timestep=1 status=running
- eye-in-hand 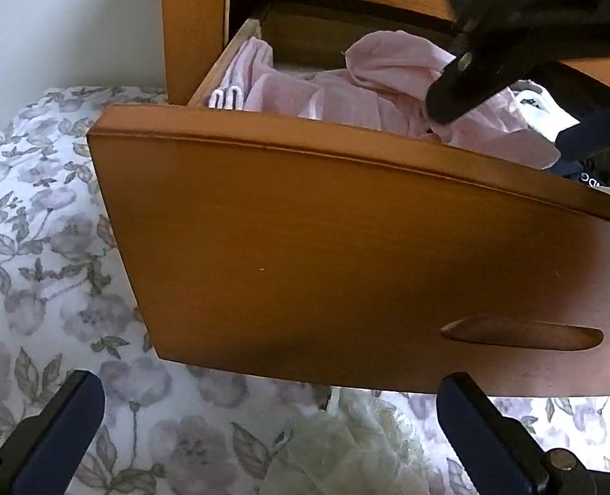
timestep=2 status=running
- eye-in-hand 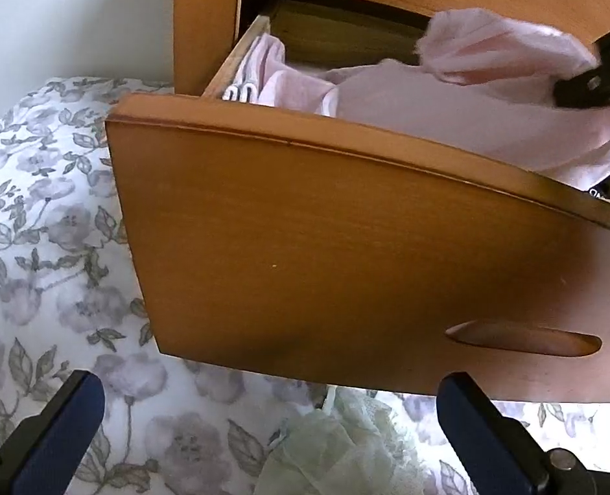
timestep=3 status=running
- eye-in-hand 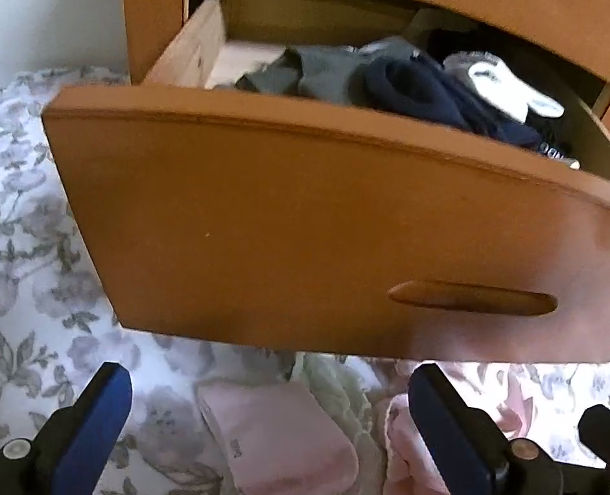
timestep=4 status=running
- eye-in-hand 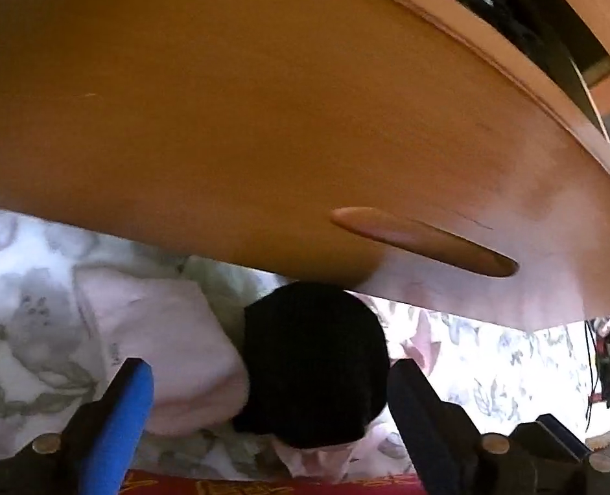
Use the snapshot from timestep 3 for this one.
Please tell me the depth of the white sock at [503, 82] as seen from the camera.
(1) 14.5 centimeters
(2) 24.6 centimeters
(2)
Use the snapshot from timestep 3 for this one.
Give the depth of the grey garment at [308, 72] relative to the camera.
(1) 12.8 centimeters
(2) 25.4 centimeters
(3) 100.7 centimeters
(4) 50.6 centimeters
(2)
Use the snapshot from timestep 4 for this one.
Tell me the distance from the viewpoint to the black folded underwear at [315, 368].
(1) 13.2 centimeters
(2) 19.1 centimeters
(2)
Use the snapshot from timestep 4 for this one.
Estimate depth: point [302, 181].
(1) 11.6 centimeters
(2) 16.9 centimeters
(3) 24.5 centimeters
(1)
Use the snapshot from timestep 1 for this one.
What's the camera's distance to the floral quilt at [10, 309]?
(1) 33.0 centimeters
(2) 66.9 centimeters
(1)
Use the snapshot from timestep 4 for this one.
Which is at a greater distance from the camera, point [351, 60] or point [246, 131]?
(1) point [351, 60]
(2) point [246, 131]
(2)
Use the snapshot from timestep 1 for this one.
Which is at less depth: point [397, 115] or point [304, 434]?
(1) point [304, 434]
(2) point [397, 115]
(2)
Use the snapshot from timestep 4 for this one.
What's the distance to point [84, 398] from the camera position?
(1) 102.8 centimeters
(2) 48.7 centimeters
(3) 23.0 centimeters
(3)
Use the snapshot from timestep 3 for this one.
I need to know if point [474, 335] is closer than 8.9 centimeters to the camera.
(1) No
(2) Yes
(1)
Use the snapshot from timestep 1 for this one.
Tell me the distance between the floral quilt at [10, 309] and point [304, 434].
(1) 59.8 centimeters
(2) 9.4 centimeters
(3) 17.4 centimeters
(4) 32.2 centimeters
(4)
